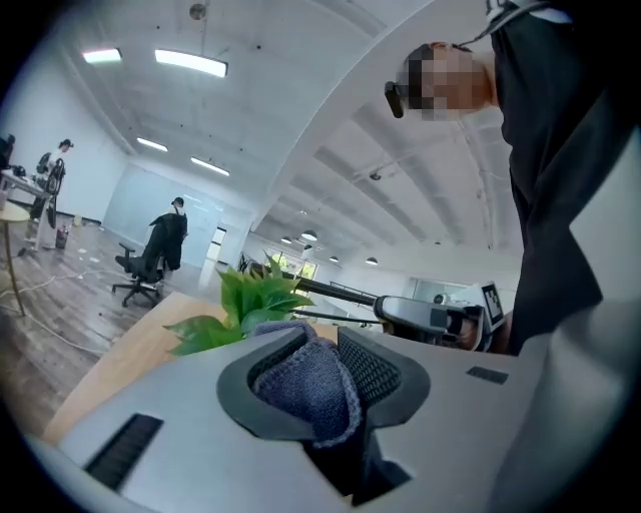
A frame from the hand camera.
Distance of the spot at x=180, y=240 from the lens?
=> About 1.445 meters
